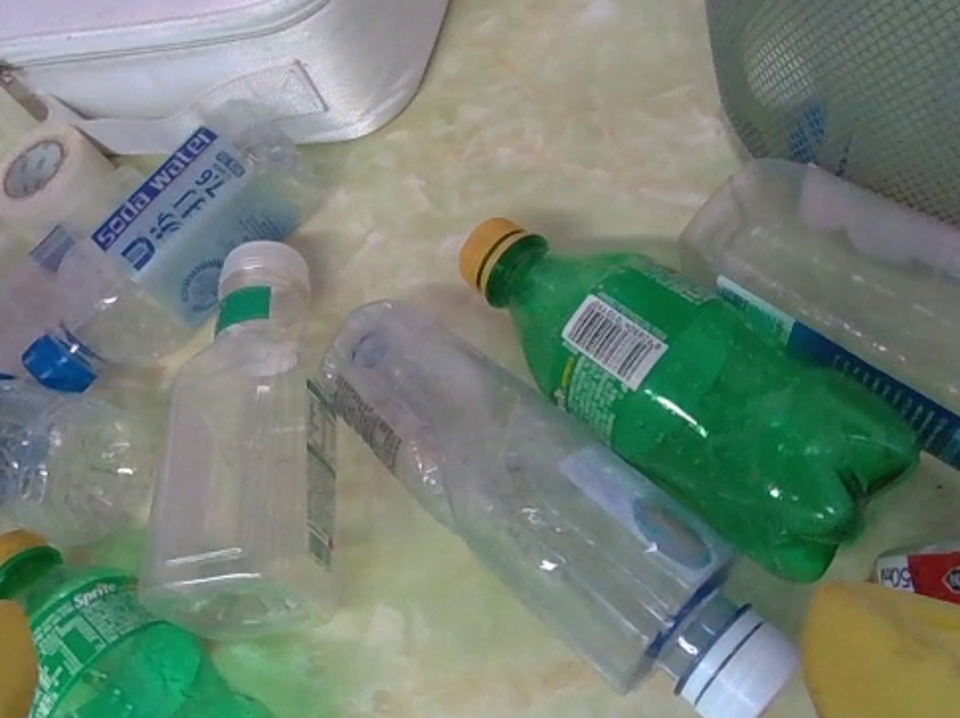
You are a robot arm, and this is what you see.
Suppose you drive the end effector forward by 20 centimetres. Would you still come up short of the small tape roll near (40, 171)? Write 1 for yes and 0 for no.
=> 1
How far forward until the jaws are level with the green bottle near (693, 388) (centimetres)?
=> 12.8
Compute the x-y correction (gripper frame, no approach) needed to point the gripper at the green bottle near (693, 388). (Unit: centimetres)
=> right by 8.4, down by 3.8
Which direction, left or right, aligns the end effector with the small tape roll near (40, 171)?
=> left
